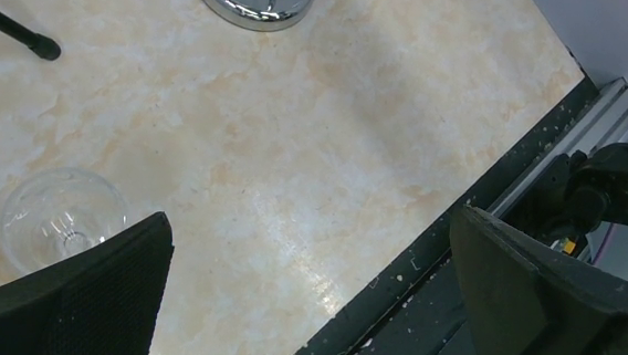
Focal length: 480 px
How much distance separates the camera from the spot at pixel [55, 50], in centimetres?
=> 41.6
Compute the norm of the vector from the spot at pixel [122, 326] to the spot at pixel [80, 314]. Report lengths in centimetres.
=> 2.1
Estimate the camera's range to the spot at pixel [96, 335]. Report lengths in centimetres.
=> 9.8
